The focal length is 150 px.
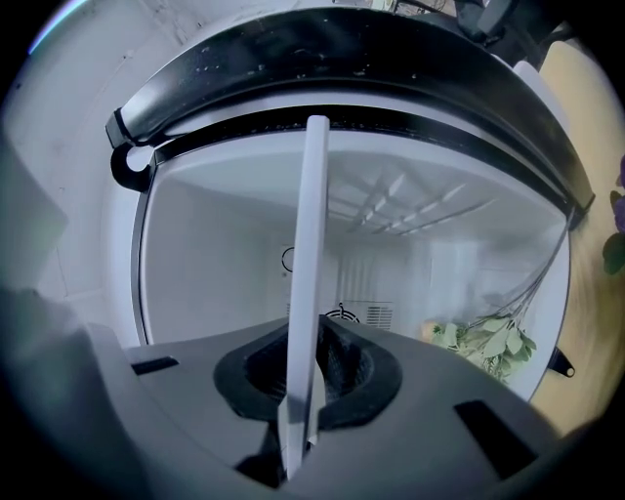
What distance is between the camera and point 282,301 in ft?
0.791

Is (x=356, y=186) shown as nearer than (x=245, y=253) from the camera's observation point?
Yes

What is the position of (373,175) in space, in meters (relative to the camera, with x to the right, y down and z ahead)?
(0.042, -0.048, 0.090)

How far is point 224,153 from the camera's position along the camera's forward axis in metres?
0.064

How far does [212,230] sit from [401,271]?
0.282m

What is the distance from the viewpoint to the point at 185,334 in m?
0.109

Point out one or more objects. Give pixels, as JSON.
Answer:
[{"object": "shelf", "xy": [308, 243]}]

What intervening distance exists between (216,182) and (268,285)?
0.184 meters

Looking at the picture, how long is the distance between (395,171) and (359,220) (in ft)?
0.256

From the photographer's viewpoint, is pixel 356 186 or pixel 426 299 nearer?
pixel 356 186

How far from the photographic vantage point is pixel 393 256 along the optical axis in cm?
23.1

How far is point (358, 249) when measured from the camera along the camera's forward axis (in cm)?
23.3

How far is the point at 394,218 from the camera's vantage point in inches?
5.64

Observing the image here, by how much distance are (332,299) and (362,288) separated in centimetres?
5.3

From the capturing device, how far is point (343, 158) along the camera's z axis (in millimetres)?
78

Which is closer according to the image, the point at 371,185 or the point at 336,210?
the point at 371,185

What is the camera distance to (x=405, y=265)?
23.0 cm

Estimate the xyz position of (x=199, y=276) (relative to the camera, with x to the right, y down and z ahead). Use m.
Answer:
(-0.114, 0.032, 0.128)
